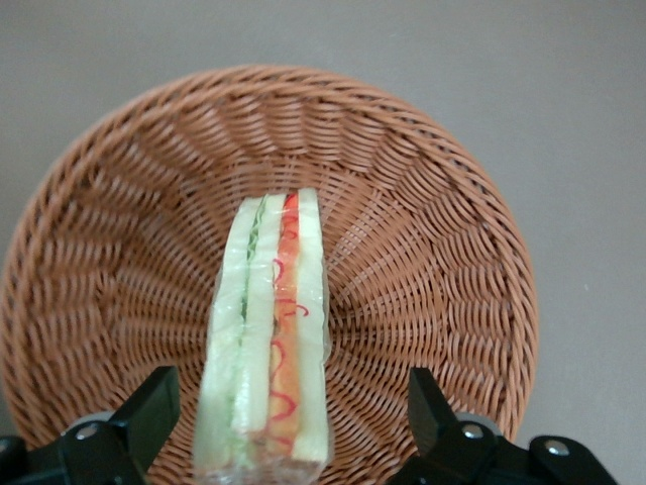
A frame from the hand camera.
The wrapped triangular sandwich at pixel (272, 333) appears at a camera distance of 16.1cm.
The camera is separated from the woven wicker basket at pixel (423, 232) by 25.0cm.
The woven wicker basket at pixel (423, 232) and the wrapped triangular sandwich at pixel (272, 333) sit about 13.0cm from each other.
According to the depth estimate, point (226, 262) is 19.4cm from the camera.
